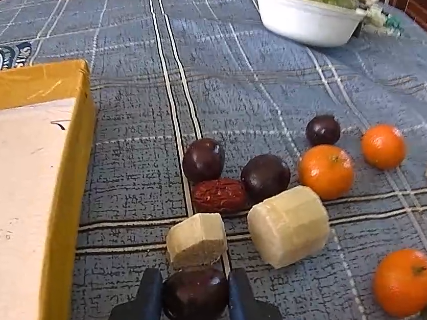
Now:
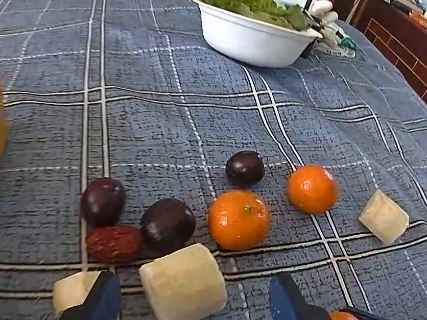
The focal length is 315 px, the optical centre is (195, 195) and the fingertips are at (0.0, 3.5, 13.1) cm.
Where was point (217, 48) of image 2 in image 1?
[277, 32]
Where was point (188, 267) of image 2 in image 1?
[297, 204]
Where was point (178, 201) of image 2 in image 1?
[273, 157]
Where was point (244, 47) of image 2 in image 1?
[303, 29]
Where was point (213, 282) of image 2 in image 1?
[318, 218]
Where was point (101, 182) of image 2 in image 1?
[202, 141]
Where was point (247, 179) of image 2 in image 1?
[326, 139]
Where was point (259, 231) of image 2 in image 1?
[347, 180]
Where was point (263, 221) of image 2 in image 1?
[349, 170]
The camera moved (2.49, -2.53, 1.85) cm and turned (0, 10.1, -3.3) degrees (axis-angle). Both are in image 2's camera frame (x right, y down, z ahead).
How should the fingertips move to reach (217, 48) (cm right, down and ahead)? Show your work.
Match in image 1: (277, 32)
Lens distortion: too large to triangulate
Estimated depth ≈ 31.0 cm
Right of the camera ≈ 2.4 cm
Down from the camera ≈ -15.7 cm
From the fingertips = (right, down, depth) - fingertips = (2.4, -15.7, 31.0) - (0.0, 3.5, 13.1) = (2.4, -19.2, 17.9) cm
Between the fingers? no
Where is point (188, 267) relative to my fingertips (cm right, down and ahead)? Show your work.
Match in image 1: (297, 204)
Lens distortion: small
With the camera's turn undone = (297, 204) rotated by (0, -10.1, 3.3) degrees = (238, 208)
Parallax in y = 208 - 267 = -59 px
Pixels from centre = 208 - 195 = 13 px
Depth = (focal length * move down - pixels from centre * move ahead) / parallax = (315 * (-2.53) - 13 * 1.85) / (-59) = (-796.95 - 24.05) / (-59) = -821 / (-59) = 13.9 cm
Right of the camera = (x - centre x) * depth / focal length = (188 - 195) * 13.9 / 315 = -0.3 cm
Down from the camera = (y - centre y) * depth / focal length = (267 - 195) * 13.9 / 315 = 3.2 cm
From the fingertips = (right, down, depth) - fingertips = (-0.3, 3.2, 13.9) - (0.0, 3.5, 13.1) = (-0.3, -0.3, 0.8) cm
Between the fingers? maybe
